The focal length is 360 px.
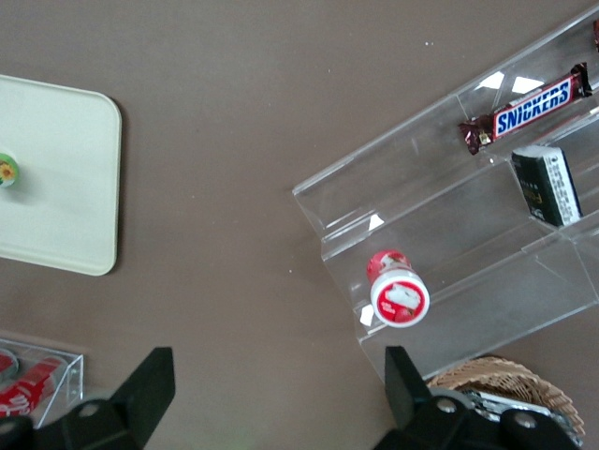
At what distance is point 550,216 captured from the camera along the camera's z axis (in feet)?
1.144

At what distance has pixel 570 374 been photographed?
535 mm

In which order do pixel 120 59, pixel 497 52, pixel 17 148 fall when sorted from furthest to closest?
pixel 17 148 > pixel 120 59 > pixel 497 52

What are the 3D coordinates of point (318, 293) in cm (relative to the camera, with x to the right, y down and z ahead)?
(2.2, 10.1, 53.4)

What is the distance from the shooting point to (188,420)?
612 millimetres

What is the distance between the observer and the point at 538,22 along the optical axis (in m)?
0.424

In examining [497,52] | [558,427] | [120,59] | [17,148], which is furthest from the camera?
[17,148]

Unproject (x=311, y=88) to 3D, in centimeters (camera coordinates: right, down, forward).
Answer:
(0.9, -17.6, 46.3)

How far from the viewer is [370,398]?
0.573m

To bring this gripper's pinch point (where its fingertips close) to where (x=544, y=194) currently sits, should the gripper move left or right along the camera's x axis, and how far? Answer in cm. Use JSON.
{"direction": "right", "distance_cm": 24.0}

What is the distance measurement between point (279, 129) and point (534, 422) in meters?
0.439

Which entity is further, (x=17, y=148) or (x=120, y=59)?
(x=17, y=148)

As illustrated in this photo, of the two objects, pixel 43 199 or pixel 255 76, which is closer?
pixel 255 76

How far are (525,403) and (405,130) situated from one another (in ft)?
1.317

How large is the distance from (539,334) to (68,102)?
745mm

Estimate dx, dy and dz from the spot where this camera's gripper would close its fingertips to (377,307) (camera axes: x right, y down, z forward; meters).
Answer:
(0.081, 0.025, 0.192)

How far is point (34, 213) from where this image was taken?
21.10 inches

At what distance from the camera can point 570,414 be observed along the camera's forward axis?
0.483 meters

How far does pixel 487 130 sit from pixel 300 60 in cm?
24.2

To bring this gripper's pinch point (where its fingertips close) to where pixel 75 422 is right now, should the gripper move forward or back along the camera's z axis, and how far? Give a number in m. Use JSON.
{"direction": "back", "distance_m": 0.064}

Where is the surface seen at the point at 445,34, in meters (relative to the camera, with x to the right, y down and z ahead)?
(0.172, -0.233, 0.435)

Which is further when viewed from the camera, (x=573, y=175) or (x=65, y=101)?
(x=65, y=101)

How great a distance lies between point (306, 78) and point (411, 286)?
291mm

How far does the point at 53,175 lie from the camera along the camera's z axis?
1.702 ft

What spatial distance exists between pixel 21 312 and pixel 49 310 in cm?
5.0

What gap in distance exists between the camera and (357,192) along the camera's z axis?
1.614ft

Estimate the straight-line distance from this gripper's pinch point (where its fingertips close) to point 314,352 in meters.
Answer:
0.430
